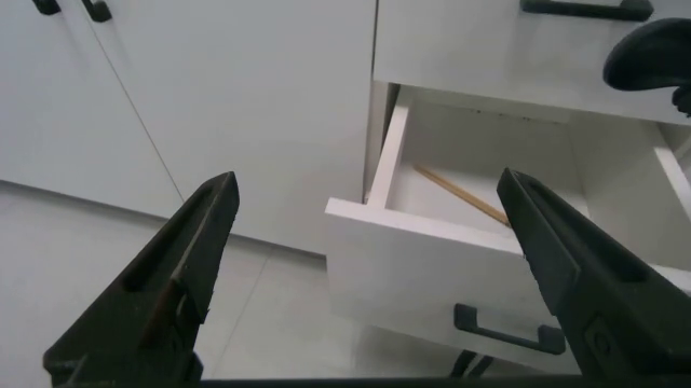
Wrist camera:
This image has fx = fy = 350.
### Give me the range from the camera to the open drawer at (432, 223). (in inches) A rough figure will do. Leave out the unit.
11

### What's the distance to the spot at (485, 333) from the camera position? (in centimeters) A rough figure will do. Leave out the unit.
33

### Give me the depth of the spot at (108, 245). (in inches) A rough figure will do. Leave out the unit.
33

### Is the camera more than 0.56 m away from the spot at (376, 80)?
Nope

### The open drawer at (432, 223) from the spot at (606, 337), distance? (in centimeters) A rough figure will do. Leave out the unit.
21

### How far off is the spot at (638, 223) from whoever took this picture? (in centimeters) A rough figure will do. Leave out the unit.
40

